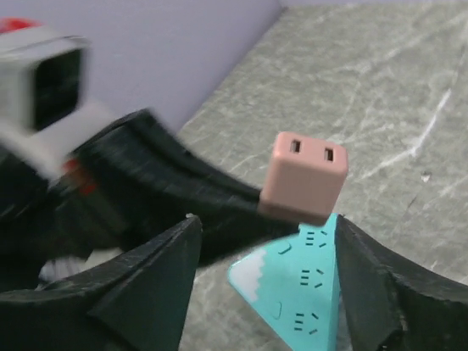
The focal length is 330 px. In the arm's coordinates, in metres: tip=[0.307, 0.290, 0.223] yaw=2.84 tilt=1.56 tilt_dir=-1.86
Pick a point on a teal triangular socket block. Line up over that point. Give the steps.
Teal triangular socket block: pixel (297, 296)
Where the gripper would land: (394, 337)
Offset right in the image: about -0.076 m
Offset up in the image: about 0.038 m
Image right, in the arm's axes = (cos(yaw), sin(yaw)) = (cos(2.84), sin(2.84)) = (-0.955, 0.297)
Image up, in the arm's axes = (-sin(yaw), cos(yaw)) = (-0.297, -0.955)
Move = offset right * image right + offset up * image up = -0.076 * (-0.955, 0.297) + 0.038 * (-0.297, -0.955) = (0.061, -0.059) m
New position = tip + move = (0.307, 0.290) + (0.061, -0.059) = (0.368, 0.231) m
Distance to move = sqrt(0.061^2 + (-0.059)^2) = 0.085 m
Lined up already (within 0.02 m)? 0.085 >= 0.02, so no
